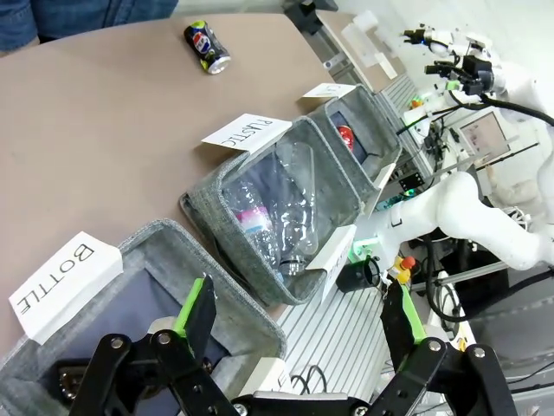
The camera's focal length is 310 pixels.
Operator: The BOTTLE basket seen at (165, 243) is how far from the camera? Use millimeters. Leave out the unit.
Robot: 370
Operator: What is the range offset of the spot at pixel (271, 173) behind the spot at pixel (231, 288)? Use millimeters. Leave out the unit.
Robot: 218
Operator: The spot at pixel (94, 282) is how far from the camera? Use millimeters. Leave out the unit.
Robot: 271
Operator: What distance separates the spot at pixel (505, 313) from the camera? Use millimeters. Leave out the unit.
Robot: 2190
Operator: Estimate the distance between the camera and the spot at pixel (506, 13). Use millimeters. Leave out the unit.
Robot: 1793
Operator: Tell me the distance between the BOTTLE basket seen at (165, 243) and the spot at pixel (231, 288). Use millimeters. Leave out the unit.
Robot: 99
Operator: Please compare the spot at pixel (113, 299) and the spot at pixel (157, 16) and say which is nearer to the camera.
Robot: spot at pixel (113, 299)
